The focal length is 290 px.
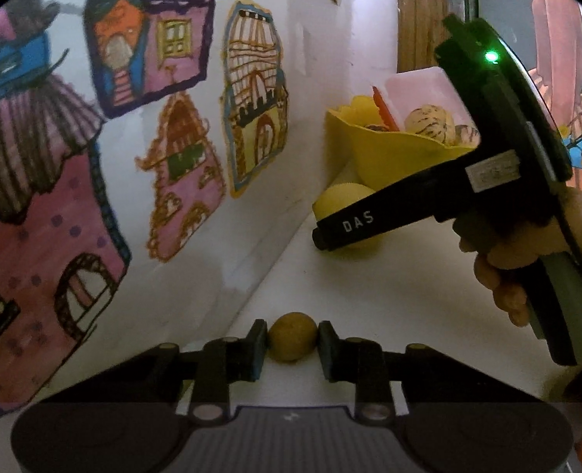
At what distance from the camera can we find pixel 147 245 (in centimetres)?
8.7

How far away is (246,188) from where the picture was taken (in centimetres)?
15.0

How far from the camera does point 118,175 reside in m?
0.07

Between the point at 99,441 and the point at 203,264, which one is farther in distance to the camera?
the point at 203,264

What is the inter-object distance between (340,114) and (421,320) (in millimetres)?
232

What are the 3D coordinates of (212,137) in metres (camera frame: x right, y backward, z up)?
(-0.032, -0.110, 0.041)

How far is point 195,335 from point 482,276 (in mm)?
150

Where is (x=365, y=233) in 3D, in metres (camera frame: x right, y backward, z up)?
(0.040, -0.151, 0.002)

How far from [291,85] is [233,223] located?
115 millimetres

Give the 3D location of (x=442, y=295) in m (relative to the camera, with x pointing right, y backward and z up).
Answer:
(0.116, -0.196, -0.043)

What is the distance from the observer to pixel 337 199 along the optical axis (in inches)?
8.80

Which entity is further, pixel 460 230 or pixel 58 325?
pixel 460 230

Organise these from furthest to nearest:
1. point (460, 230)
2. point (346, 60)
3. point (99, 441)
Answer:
1. point (346, 60)
2. point (460, 230)
3. point (99, 441)

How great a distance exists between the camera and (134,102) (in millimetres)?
67

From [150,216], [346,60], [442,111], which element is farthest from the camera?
[346,60]

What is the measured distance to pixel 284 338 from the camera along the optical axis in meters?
0.13

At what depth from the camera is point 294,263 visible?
22.7 centimetres

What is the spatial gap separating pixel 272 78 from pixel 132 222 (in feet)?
0.41

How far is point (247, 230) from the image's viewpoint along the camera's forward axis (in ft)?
0.54

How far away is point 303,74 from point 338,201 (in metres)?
0.11

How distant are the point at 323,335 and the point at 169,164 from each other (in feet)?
0.31

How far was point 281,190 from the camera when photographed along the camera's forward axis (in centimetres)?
20.8
